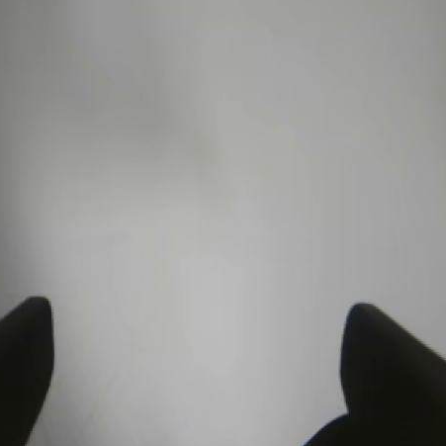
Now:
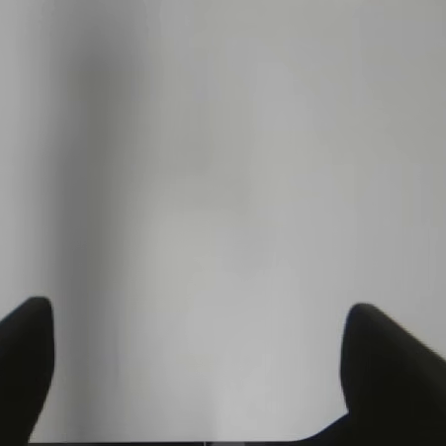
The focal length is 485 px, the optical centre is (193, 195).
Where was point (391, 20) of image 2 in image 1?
out of view
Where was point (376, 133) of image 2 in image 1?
[323, 92]
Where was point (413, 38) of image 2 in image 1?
out of view
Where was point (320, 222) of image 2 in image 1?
[272, 215]
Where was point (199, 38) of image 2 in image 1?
[73, 4]
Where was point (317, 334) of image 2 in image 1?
[289, 342]
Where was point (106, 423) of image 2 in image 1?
out of view
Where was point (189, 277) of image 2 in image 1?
[128, 312]
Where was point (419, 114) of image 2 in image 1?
[373, 58]
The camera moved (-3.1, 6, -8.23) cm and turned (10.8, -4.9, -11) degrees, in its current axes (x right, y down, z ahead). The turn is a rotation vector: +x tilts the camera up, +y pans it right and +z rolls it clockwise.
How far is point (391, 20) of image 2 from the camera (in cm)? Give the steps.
In image 1: out of view, so can't triangulate
Estimated depth ≈ 38.2 cm
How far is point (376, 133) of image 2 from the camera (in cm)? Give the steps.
In image 1: (323, 92)
Lens distortion: small
Corrected for the turn = (323, 92) rotated by (-10.8, 4.9, 11) degrees = (375, 214)
Parallax in y = 214 - 133 = 81 px
Pixels from centre = 214 - 195 = 19 px
Depth = (focal length × move down - pixels from centre × move ahead) / parallax = (485 × 6 - 19 × (-8.23)) / 81 = (2910 - (-156.37)) / 81 = 3066.37 / 81 = 37.9 cm
